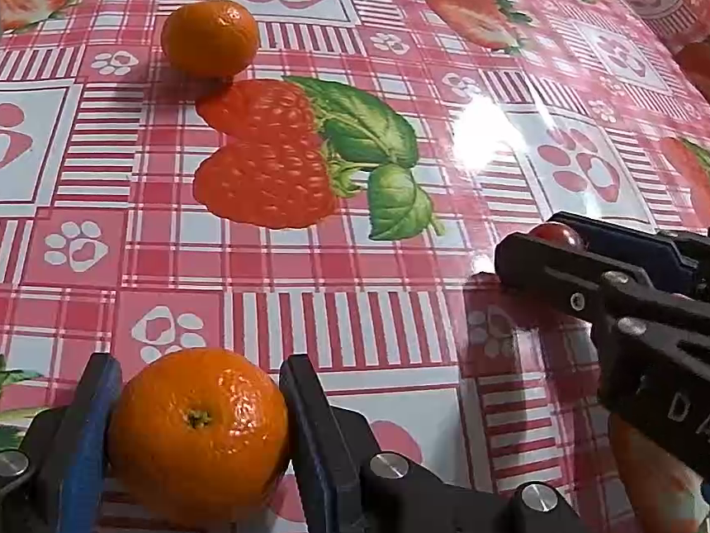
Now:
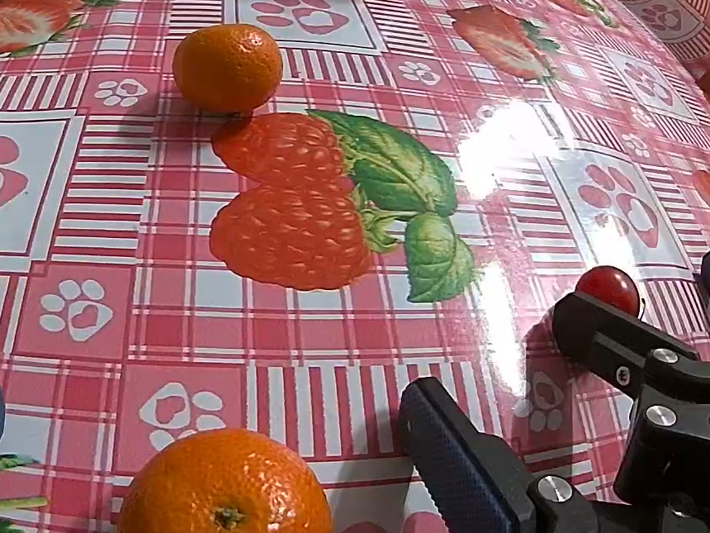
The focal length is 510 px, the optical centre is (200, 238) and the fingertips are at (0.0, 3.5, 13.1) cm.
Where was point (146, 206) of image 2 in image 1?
[137, 159]
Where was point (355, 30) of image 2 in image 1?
[331, 5]
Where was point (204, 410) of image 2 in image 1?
[187, 329]
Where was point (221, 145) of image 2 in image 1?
[204, 106]
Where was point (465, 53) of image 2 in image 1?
[435, 25]
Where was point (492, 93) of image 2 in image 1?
[459, 62]
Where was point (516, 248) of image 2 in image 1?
[473, 197]
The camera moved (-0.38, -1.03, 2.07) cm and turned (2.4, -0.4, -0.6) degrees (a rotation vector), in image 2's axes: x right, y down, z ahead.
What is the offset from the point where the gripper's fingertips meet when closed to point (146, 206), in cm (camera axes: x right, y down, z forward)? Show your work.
Match in image 1: (137, 159)
Lens distortion: small
With the camera's turn undone = (137, 159) rotated by (-2.4, 0.4, 0.6) degrees = (142, 180)
Shift in y = 180 − 206 = -26 px
Pixels from centre = 180 − 238 = -58 px
Depth = (focal length × move down − pixels from centre × move ahead) / shift = (510 × (-1.03) − (-58) × 2.07) / (-26) = (-525.3 − (-120.06)) / (-26) = -405.24 / (-26) = 15.6 cm
Right of the camera = (x − centre x) × depth / focal length = (146 − 200) × 15.6 / 510 = -1.7 cm
Down from the camera = (y − centre y) × depth / focal length = (206 − 238) × 15.6 / 510 = -1.0 cm
From the fingertips = (right, down, depth) − fingertips = (-1.7, -1.0, 15.6) − (0.0, 3.5, 13.1) = (-1.7, -4.5, 2.5) cm
Would the fingertips close on that exact spot? no
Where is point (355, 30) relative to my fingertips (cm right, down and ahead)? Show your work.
Match in image 1: (331, 5)
Lens distortion: large, but it mostly cancels out here
With the camera's turn undone = (331, 5) rotated by (-2.4, 0.4, 0.6) degrees = (335, 31)
Shift in x = 335 − 355 = -20 px
Pixels from centre = 335 − 200 = 135 px
Depth = (focal length × move right − pixels from centre × move ahead) / shift = (510 × (-0.38) − 135 × 2.07) / (-20) = (-193.8 − 279.45) / (-20) = -473.25 / (-20) = 23.7 cm
Right of the camera ≈ 7.9 cm
Down from the camera ≈ -10.5 cm
From the fingertips = (right, down, depth) − fingertips = (7.9, -10.5, 23.7) − (0.0, 3.5, 13.1) = (7.9, -14.0, 10.6) cm
Would the fingertips close on that exact spot? no
